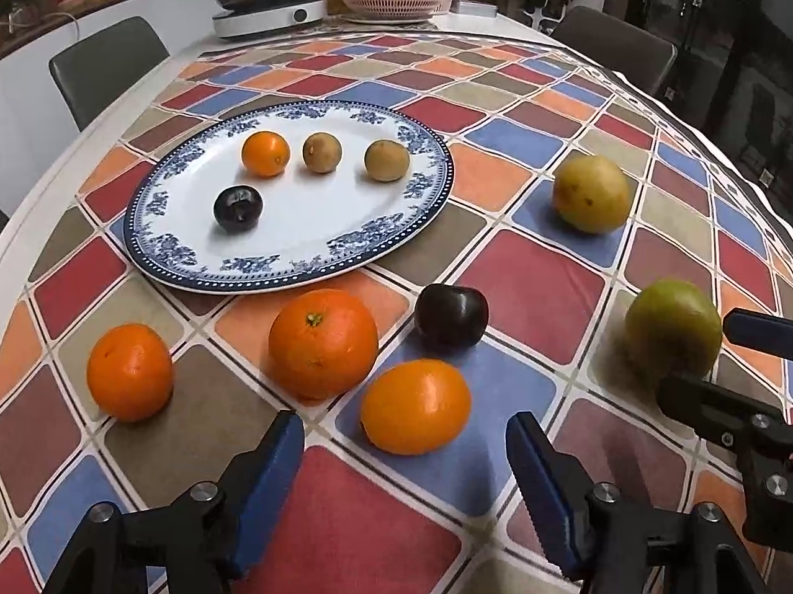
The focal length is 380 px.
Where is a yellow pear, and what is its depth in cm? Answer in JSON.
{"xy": [591, 194], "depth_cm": 18.3}
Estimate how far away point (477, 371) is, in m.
0.156
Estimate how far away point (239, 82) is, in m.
0.375
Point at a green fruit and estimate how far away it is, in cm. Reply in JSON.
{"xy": [671, 328], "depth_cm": 12.7}
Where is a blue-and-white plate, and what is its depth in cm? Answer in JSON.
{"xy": [296, 246], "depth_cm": 18.8}
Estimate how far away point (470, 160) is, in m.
0.254
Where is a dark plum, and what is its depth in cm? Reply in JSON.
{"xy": [450, 314], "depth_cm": 14.5}
